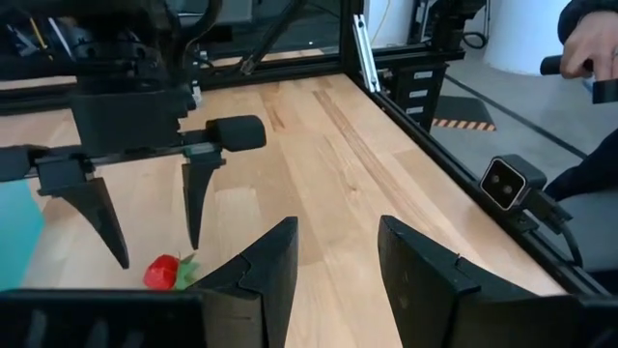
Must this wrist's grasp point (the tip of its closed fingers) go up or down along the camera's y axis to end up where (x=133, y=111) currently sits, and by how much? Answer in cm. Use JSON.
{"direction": "up", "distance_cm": 5.6}

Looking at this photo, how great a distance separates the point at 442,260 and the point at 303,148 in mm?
375

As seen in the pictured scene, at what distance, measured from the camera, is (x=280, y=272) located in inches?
2.93

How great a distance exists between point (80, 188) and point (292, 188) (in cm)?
21.4

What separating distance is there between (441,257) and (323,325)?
0.193 metres

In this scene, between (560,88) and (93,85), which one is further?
(560,88)

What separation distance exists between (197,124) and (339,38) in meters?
0.336

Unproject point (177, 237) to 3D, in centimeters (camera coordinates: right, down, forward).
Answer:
(-13.7, 6.1, 31.7)

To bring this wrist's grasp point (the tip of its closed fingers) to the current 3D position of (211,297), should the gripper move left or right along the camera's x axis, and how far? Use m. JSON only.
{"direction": "left", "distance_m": 0.022}

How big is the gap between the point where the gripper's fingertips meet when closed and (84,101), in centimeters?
15.8

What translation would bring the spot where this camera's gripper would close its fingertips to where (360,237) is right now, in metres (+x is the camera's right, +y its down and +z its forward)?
(0.038, 0.041, 0.202)

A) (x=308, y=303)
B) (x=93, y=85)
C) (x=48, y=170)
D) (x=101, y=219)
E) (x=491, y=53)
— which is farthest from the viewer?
(x=491, y=53)

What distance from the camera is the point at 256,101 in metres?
0.556

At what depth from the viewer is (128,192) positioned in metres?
0.371

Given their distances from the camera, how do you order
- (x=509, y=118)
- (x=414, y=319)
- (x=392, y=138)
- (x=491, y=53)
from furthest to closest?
1. (x=491, y=53)
2. (x=509, y=118)
3. (x=392, y=138)
4. (x=414, y=319)

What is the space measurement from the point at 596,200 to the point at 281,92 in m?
0.655

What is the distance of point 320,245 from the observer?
30.5 centimetres

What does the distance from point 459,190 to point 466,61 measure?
3440 millimetres

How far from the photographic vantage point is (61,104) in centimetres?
54.6

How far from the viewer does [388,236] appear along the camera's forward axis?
0.304 ft

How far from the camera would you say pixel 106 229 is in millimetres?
219

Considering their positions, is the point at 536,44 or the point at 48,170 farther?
the point at 536,44

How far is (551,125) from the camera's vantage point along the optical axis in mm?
2156

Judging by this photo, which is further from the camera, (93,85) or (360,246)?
(360,246)

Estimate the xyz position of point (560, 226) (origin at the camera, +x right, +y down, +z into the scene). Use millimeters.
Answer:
(227, 45, 282)

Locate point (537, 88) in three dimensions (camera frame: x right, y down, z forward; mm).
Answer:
(1942, -764, 2665)

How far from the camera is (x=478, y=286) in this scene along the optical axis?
60 mm
